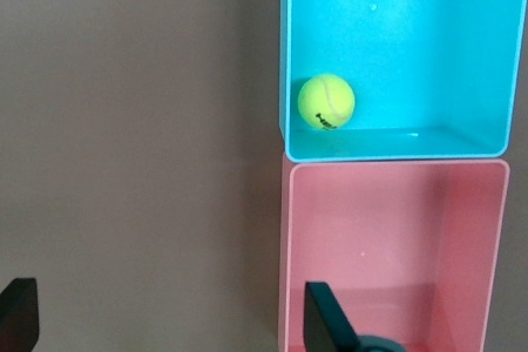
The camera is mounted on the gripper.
Operator: In a straight line, how far is the tennis ball from the fingertips in centimeters? No need to be exact. Tell me briefly.
Robot: About 39 cm.
